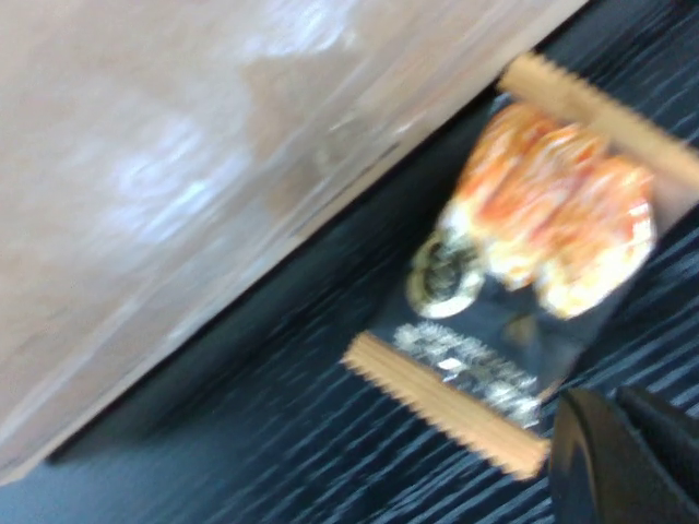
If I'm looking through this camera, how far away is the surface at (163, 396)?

The camera sees the surface at (163, 396) at a depth of 0.214 metres.

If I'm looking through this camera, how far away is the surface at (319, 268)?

The camera sees the surface at (319, 268) at a depth of 0.199 metres.

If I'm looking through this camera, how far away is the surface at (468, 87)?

The camera sees the surface at (468, 87) at a depth of 0.175 metres.

